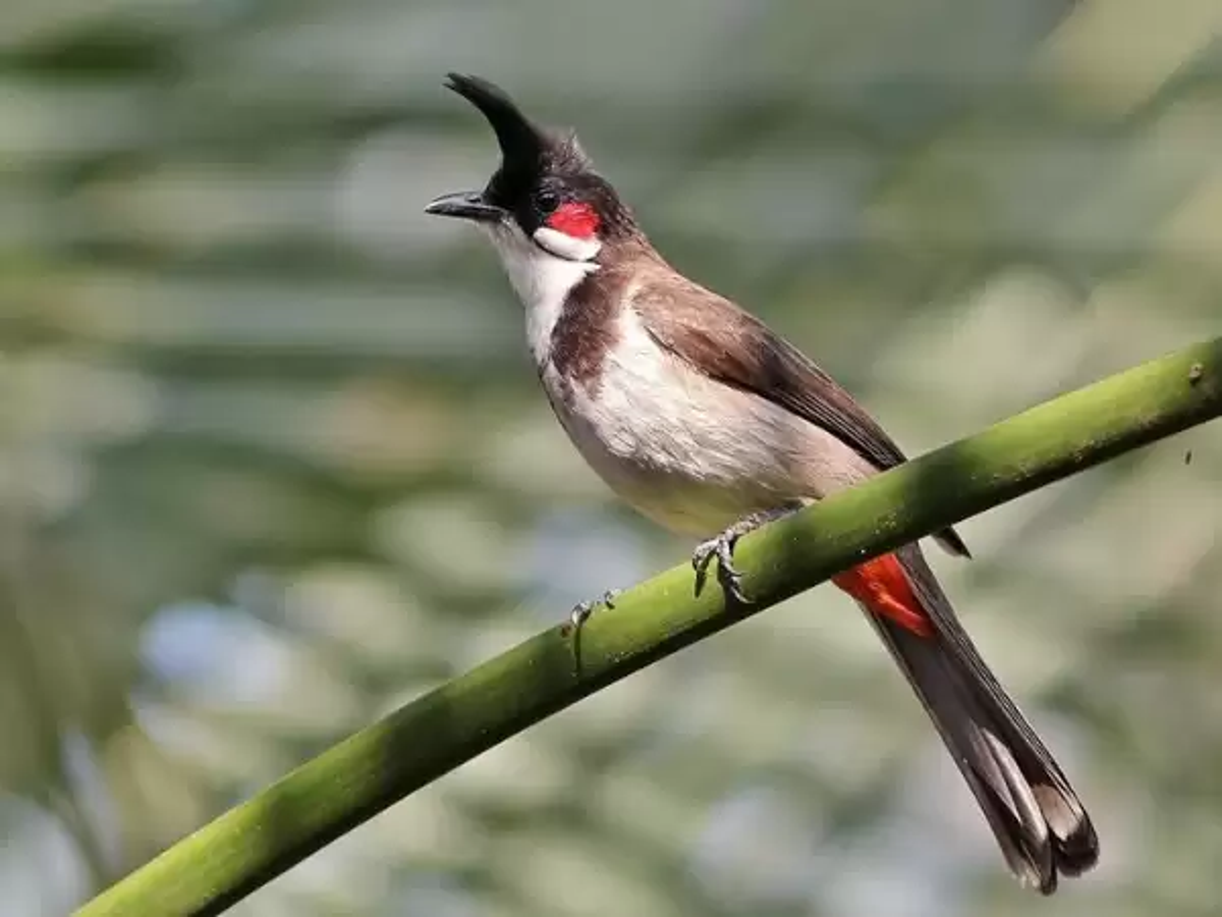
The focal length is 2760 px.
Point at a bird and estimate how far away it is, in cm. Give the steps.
Position in the image: (738, 447)
Edge pixels: (451, 74), (1092, 862)
Apparent size = √((1092 − 451)² + (862 − 74)²) = 1016 px
Real size ≈ 19.5 cm
Distance = focal length × real size / apparent size = 2760 × 19.5 / 1016 = 53.0 cm
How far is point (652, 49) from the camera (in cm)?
37.2
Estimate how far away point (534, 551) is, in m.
0.382
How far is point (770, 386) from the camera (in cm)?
54.8
